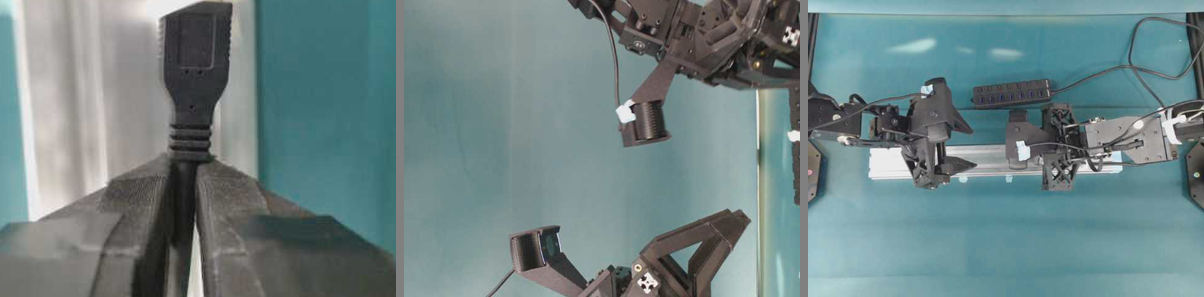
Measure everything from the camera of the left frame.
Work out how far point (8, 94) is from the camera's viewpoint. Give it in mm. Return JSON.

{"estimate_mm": 195}

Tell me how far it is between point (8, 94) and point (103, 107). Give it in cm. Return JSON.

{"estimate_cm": 3}

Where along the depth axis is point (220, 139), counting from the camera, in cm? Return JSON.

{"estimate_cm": 19}

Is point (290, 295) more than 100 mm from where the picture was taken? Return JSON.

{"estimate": false}

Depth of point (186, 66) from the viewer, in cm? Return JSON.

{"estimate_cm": 15}

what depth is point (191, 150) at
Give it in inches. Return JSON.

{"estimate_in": 6}

